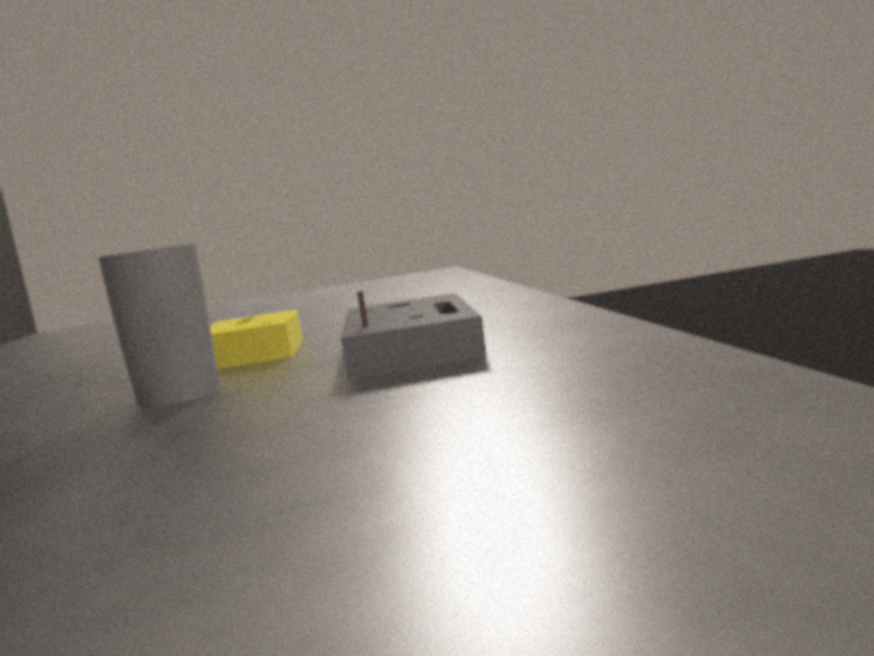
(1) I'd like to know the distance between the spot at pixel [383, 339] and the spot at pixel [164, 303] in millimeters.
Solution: 175
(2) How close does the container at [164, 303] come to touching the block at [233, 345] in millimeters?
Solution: 58
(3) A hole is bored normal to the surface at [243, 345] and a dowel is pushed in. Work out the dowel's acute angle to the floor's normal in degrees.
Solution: 90
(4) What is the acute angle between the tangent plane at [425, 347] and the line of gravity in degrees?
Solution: 0
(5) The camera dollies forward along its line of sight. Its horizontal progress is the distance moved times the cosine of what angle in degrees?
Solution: 10
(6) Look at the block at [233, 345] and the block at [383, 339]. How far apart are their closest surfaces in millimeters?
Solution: 60
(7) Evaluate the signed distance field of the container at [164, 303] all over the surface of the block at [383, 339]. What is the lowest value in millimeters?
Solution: 112
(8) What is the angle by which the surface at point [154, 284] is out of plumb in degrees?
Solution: 1
